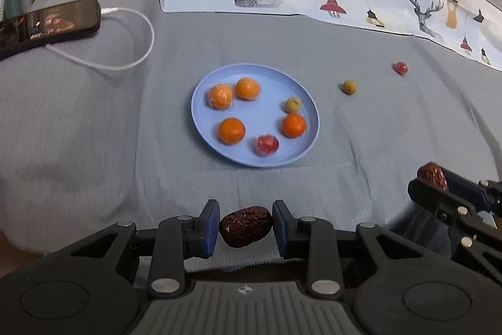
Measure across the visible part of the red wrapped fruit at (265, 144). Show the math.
True size ≈ 3.6 cm
Endpoints: (254, 150), (277, 139)
Apparent size = sqrt((277 - 254)^2 + (150 - 139)^2) = 25 px
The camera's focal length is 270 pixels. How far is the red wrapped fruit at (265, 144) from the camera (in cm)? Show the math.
Distance = focal length * true size / apparent size = 270 * 3.6 / 25 = 38.9 cm
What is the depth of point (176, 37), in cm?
51.6
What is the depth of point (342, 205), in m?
0.370
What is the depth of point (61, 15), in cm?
25.5
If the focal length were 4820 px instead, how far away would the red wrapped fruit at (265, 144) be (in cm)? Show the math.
Distance = focal length * true size / apparent size = 4820 * 3.6 / 25 = 694.1 cm
